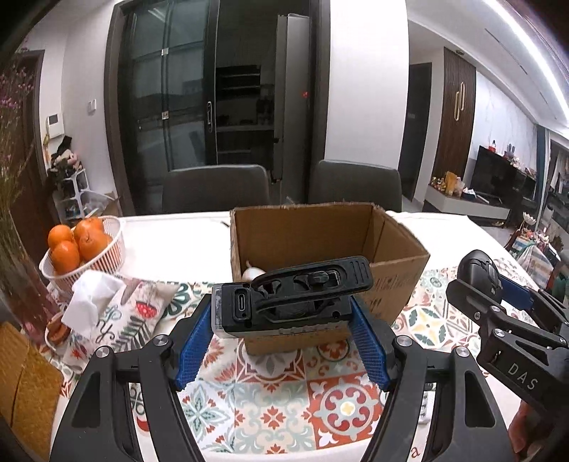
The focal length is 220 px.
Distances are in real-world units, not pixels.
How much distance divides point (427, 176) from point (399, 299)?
2814mm

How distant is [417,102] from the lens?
2.145 m

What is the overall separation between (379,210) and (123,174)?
1736 millimetres

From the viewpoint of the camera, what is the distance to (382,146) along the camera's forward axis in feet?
4.252

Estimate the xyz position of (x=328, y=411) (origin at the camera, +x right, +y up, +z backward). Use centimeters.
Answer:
(5.6, -20.4, -20.0)

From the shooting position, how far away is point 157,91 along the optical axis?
41.02 inches

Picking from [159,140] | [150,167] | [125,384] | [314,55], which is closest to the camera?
[125,384]

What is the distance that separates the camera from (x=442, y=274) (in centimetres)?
40.3

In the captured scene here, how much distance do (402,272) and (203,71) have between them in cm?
151.4

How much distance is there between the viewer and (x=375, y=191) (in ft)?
2.569

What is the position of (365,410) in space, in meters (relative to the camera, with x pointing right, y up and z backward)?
(0.103, -0.208, -0.195)

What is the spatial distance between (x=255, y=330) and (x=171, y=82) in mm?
1616

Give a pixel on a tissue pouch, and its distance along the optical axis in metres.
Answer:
(117, 313), 0.229 metres

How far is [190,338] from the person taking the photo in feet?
0.244

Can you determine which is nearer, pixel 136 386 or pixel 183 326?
pixel 183 326

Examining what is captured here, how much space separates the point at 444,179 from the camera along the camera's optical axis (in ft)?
6.840

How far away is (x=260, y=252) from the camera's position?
0.340 meters

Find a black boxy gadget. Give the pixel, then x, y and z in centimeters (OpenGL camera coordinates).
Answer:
(285, 300), at (0.1, -2.3, -8.2)

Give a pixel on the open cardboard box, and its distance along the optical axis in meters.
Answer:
(398, 263), 0.209 meters

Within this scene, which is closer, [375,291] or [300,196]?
[375,291]
